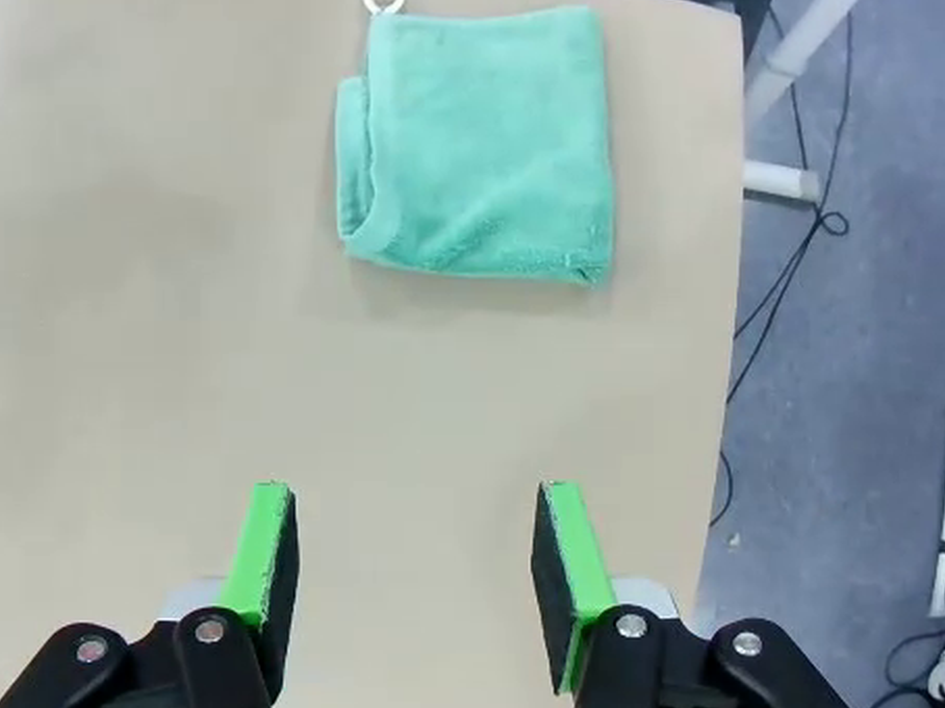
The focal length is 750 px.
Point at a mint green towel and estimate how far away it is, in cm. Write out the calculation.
Pixel: (473, 123)
Opposite edges: (336, 145), (606, 145)
Span in the image = 606 - 336 = 270 px
True span ≈ 17.5 cm
Distance from the camera = focal length × true span / span in the image = 750 × 17.5 / 270 = 48.6 cm
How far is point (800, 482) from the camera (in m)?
1.288
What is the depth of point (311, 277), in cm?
48.7
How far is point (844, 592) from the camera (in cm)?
124.6
